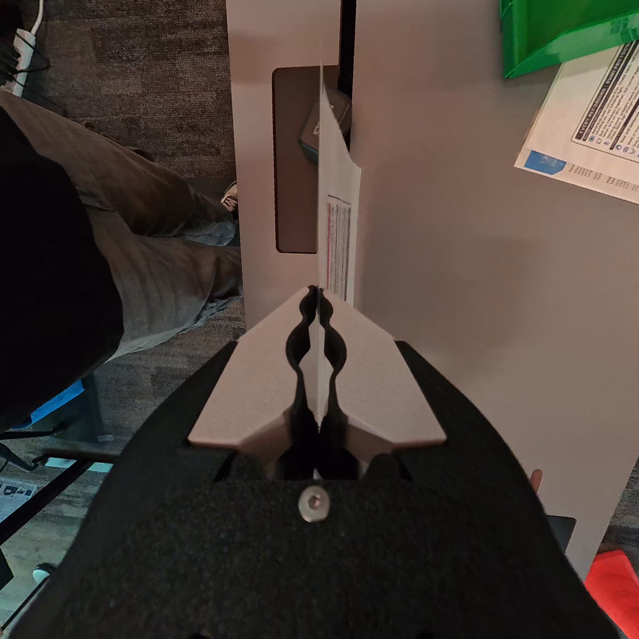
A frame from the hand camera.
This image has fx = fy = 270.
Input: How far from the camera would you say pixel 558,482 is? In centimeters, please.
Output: Maybe 55.4 centimeters.
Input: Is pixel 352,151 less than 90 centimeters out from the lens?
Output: Yes
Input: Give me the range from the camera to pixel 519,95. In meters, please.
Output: 0.361 meters, roughly.
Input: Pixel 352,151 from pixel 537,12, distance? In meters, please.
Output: approx 0.266 meters
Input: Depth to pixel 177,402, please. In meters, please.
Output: Somewhere near 0.073 meters.
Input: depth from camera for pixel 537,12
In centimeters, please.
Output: It's roughly 33.3 centimeters from the lens.
